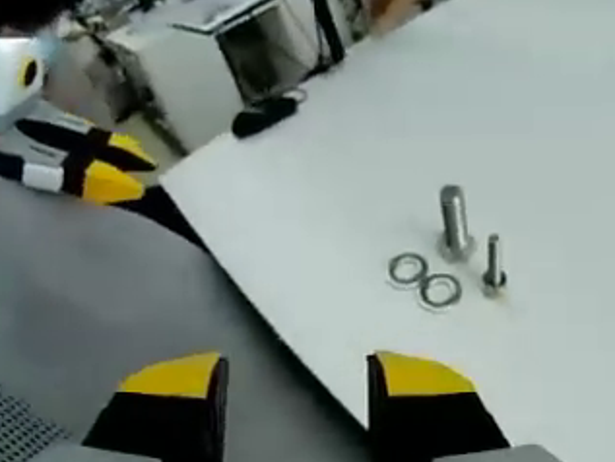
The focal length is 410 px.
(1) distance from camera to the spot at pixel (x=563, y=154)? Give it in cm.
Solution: 36.4 cm.
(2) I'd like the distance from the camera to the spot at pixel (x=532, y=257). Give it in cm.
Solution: 30.2 cm.
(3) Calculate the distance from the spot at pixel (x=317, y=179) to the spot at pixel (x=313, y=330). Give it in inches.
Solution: 8.1 in.
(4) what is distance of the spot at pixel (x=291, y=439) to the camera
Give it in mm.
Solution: 273 mm.
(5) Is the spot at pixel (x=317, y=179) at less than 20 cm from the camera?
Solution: No.
